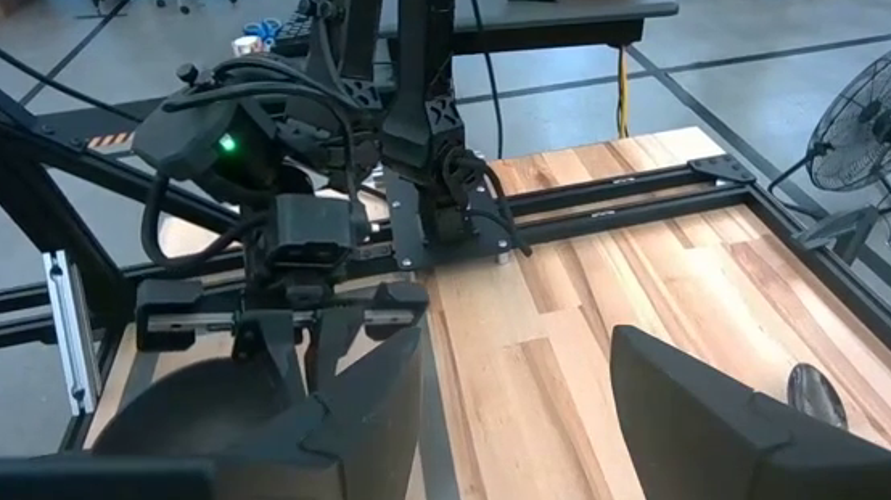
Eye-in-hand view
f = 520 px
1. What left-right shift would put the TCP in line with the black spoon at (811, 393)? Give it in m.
Right: 0.260 meters.
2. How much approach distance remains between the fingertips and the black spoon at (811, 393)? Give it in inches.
10.0 inches.
